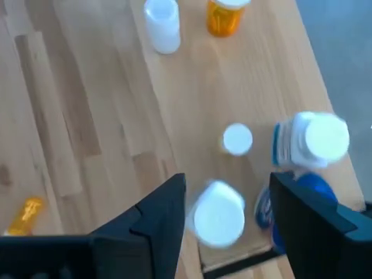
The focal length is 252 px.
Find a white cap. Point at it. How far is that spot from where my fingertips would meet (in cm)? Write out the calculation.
Where the fingertips would meet: pixel (231, 182), depth ≈ 10.9 cm
White cap: pixel (218, 213), depth ≈ 18.7 cm
Forward = object depth − fingertip depth = 18.7 − 10.9 = 7.8 cm
Right of the fingertips ≈ -0.2 cm
Down from the fingertips ≈ 3.6 cm
Distance = √(forward² + right² + down²) = √(7.8² + (-0.2)² + 3.6²) = 8.6 cm
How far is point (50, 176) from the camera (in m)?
0.398
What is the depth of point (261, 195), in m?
0.267
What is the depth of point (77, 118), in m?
0.412
